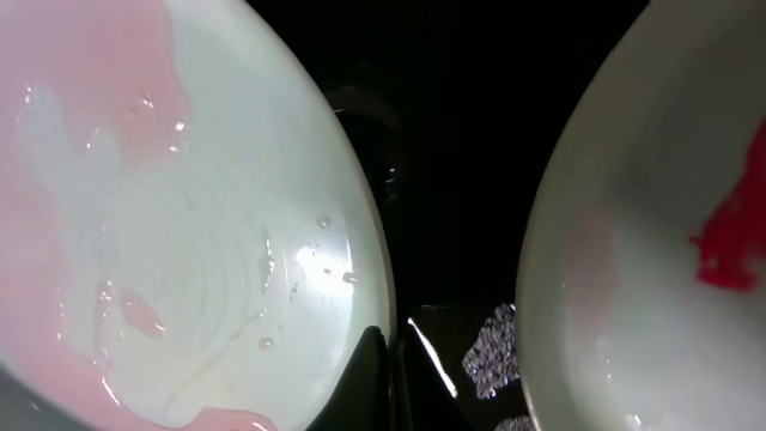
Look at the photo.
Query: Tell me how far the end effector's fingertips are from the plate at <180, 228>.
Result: about 68 millimetres
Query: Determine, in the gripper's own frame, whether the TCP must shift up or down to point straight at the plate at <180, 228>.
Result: up
